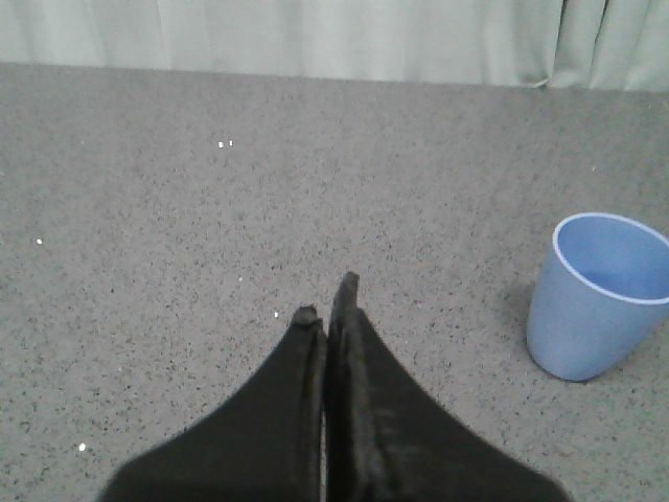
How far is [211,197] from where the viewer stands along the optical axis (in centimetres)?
51.1

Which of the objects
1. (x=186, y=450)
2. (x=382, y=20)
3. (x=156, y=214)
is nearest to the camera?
(x=186, y=450)

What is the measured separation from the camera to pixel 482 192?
20.96 inches

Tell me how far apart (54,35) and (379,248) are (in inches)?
21.27

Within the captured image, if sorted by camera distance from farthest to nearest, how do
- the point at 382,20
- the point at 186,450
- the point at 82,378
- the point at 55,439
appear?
the point at 382,20, the point at 82,378, the point at 55,439, the point at 186,450

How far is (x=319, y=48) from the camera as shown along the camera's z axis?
69.4 centimetres

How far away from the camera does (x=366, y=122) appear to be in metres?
0.63

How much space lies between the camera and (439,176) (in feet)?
1.81

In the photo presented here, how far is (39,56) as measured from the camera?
0.71m

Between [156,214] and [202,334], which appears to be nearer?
[202,334]

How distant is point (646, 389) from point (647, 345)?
42 mm

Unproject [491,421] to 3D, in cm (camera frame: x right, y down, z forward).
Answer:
(10.4, 13.0, 34.5)

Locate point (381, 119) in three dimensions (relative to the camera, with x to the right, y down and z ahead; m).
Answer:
(0.057, -0.134, 0.638)

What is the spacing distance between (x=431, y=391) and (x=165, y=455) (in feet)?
1.07

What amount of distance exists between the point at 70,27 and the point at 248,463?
761 millimetres

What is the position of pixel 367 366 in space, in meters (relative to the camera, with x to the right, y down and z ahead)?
(0.005, 0.024, 0.088)

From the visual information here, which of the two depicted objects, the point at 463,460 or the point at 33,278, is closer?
the point at 463,460

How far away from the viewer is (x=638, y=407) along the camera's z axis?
1.167ft

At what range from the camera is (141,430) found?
332 millimetres

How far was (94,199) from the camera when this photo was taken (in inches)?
19.74

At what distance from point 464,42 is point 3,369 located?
0.62 metres

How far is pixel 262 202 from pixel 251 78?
272mm

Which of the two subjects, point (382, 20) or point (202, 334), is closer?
point (202, 334)
